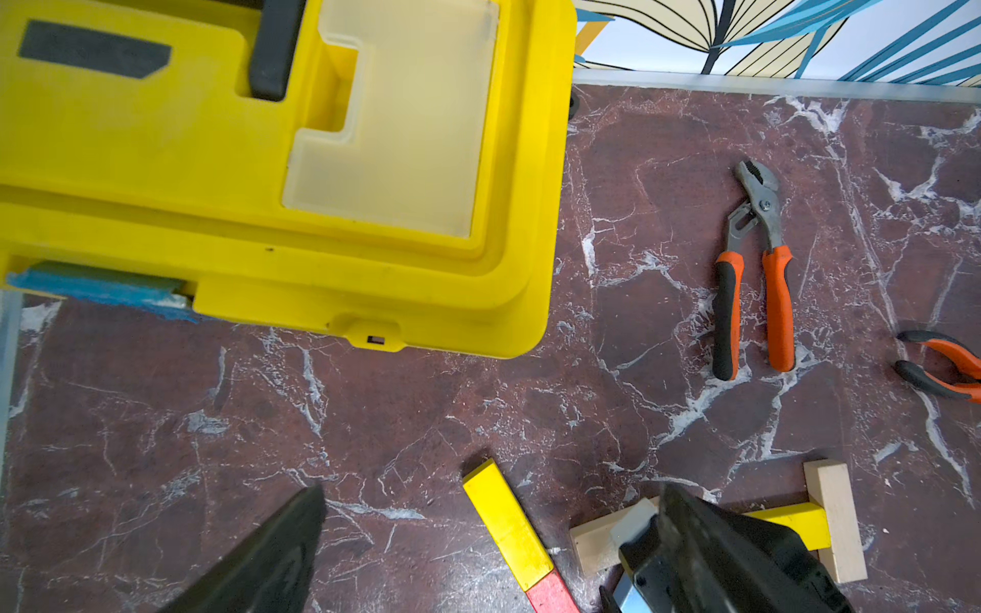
**How far must the fingertips go to be at the small painted red block at <543, 592> (m)? Roughly is fine.**
0.24 m.

**In this wrist-cam shot, is the yellow toolbox at <175, 171> on the left or the right side of the fingers?**
Left.

**Along the tool's pointing axis, how far past the tip is the joined yellow bar at <495, 503> (m)? Roughly is fine.**
0.12 m.

**Which way in the onboard image, up or down, gets the tool pointing at the yellow toolbox at <175, 171>?**
Up.

**I'm trying to aim at the joined yellow bar at <495, 503> — tell me the sideways and up/down shift. In m, please. Roughly is fine.**
Right: 0.00 m, down: 0.17 m.

